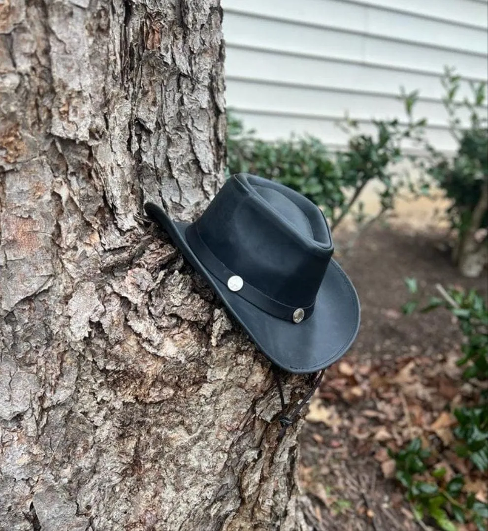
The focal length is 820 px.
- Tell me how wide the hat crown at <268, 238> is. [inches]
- Roughly 7.0in.
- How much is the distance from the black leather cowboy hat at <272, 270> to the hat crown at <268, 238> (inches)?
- Looks like 1.7in.
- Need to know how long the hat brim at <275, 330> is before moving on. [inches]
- That's around 13.2in.
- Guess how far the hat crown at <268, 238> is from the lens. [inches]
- Roughly 41.8in.
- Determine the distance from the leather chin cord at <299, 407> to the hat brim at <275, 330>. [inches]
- About 5.2in apart.
